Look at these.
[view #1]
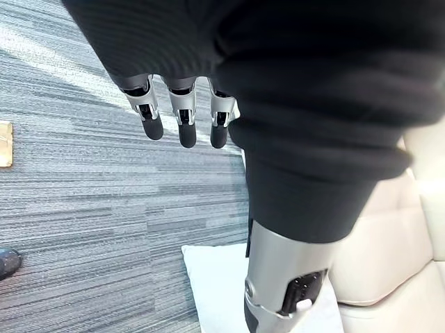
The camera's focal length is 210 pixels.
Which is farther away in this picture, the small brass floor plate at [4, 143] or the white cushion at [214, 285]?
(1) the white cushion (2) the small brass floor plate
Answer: (1) the white cushion
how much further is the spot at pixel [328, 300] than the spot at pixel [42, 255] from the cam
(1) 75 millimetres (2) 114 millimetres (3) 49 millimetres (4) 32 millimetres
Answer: (1) 75 millimetres
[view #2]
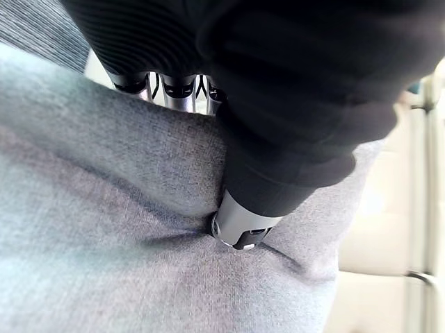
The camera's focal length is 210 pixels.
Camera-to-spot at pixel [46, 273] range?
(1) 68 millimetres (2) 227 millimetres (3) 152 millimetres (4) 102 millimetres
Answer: (4) 102 millimetres
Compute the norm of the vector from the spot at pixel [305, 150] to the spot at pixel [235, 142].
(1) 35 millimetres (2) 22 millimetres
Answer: (2) 22 millimetres
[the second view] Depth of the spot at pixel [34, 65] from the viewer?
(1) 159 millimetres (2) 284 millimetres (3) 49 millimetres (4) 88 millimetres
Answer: (4) 88 millimetres
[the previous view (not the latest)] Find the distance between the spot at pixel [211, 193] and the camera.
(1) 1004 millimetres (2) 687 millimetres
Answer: (2) 687 millimetres
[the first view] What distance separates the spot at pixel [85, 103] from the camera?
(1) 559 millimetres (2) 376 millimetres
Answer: (1) 559 millimetres
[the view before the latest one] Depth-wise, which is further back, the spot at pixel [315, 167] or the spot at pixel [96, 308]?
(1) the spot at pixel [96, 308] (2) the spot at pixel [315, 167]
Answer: (1) the spot at pixel [96, 308]
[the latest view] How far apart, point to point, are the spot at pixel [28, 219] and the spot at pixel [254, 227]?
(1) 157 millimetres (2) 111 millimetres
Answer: (2) 111 millimetres
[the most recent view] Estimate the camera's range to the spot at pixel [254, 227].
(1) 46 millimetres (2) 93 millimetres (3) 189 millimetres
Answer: (2) 93 millimetres
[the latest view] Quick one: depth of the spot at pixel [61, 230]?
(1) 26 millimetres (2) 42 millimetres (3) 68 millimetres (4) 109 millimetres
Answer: (4) 109 millimetres
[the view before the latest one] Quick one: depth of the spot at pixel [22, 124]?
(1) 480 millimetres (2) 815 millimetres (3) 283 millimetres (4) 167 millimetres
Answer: (1) 480 millimetres
